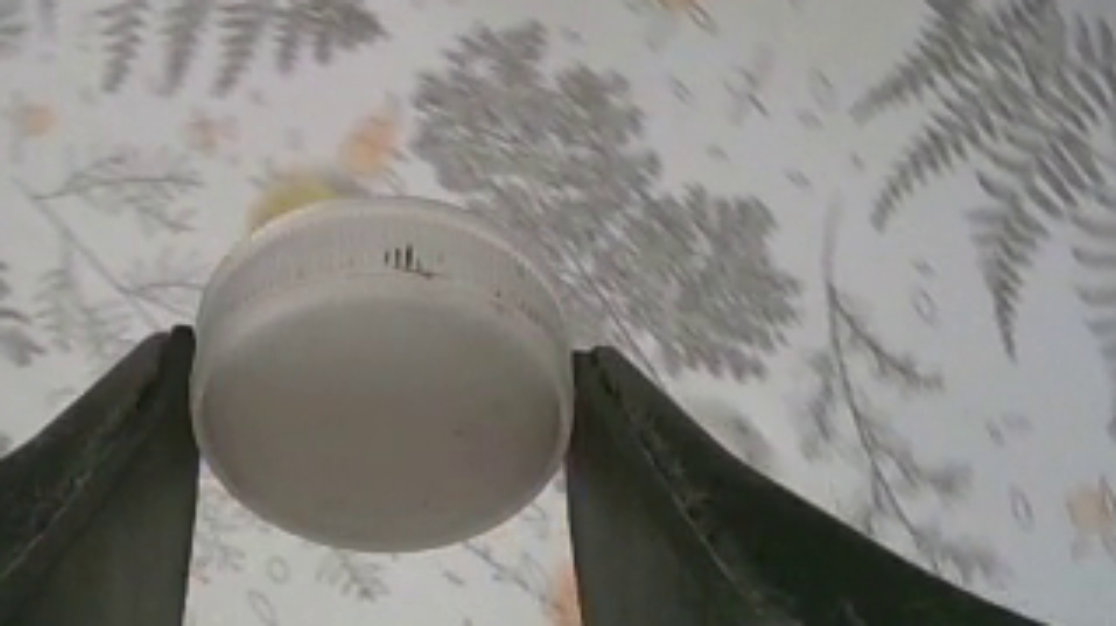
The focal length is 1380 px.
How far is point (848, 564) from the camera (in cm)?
8.6
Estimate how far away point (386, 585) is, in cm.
37.2
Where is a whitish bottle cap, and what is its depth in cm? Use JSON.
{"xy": [379, 389], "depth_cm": 13.5}
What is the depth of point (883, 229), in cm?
34.2
